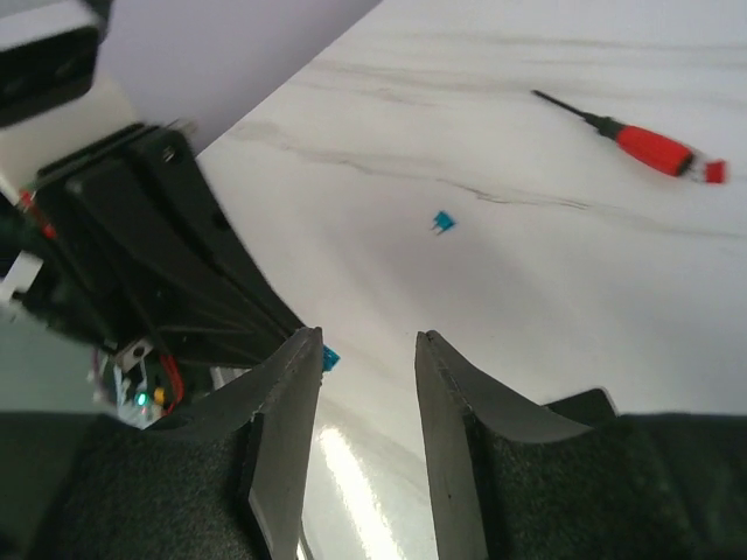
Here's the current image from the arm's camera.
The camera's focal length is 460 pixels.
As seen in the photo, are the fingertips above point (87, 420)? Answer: Yes.
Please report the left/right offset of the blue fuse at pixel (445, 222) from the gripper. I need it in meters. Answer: It's 0.067 meters right.
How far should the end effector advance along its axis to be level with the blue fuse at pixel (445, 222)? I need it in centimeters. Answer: Looks like 22.8 centimeters.
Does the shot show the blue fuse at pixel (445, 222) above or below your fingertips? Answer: In the shot, the blue fuse at pixel (445, 222) is above the fingertips.
